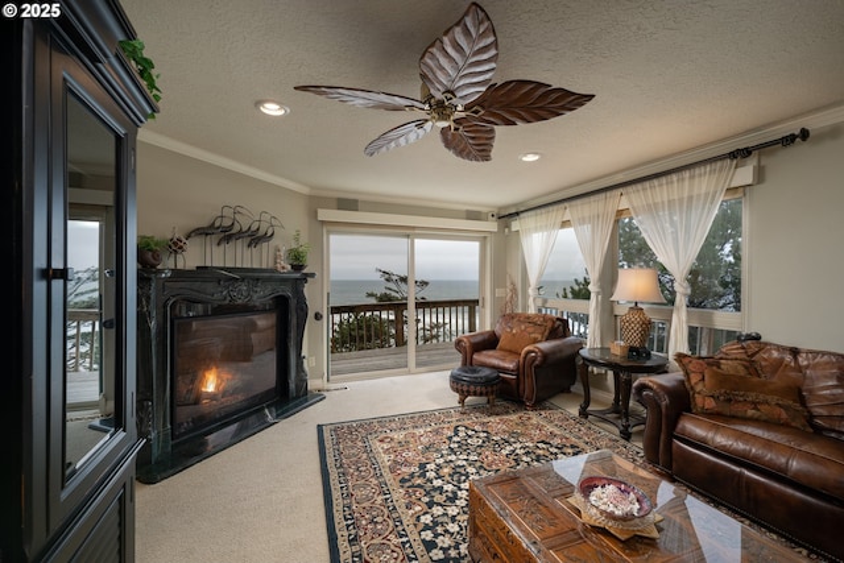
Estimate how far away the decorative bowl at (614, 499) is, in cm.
128.2
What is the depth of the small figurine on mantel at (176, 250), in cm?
266.3
